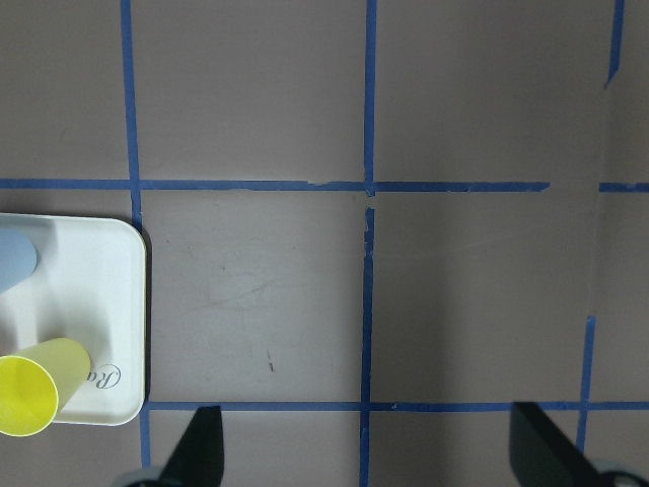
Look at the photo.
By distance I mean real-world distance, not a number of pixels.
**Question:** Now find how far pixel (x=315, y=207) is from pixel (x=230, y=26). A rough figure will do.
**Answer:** 19 centimeters.

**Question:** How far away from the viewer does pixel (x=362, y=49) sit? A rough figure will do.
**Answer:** 46 centimeters.

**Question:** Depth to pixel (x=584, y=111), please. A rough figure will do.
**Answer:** 47 centimeters.

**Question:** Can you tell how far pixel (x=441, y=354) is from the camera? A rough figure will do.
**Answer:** 51 centimeters.

